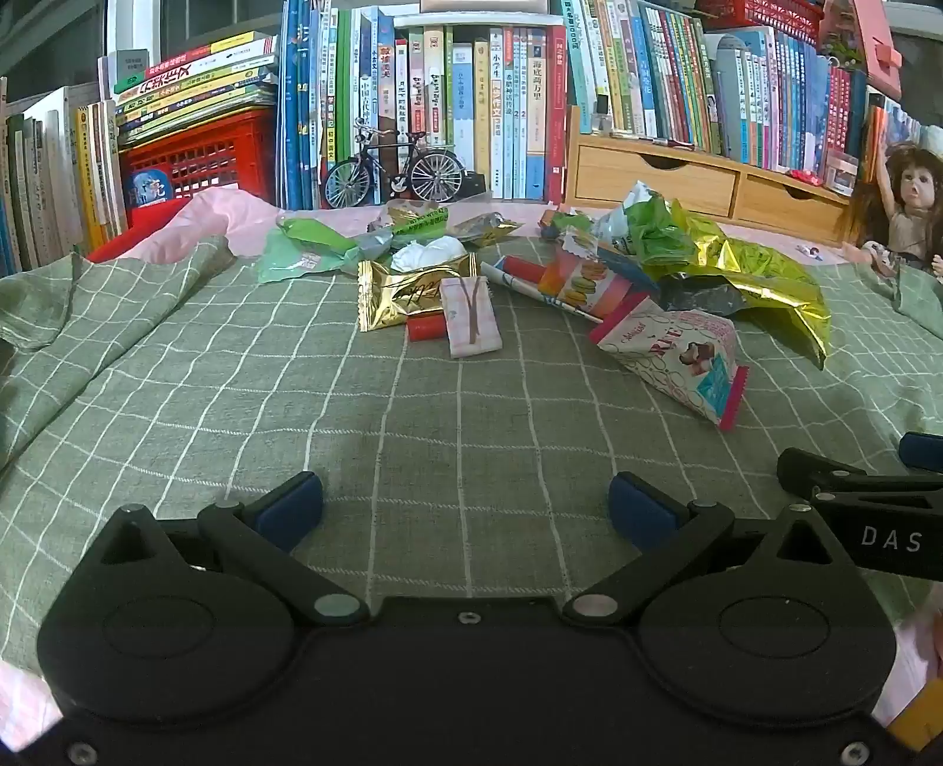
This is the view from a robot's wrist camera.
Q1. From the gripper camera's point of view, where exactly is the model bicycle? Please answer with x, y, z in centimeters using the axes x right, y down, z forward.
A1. [-8.7, -24.2, 49.2]

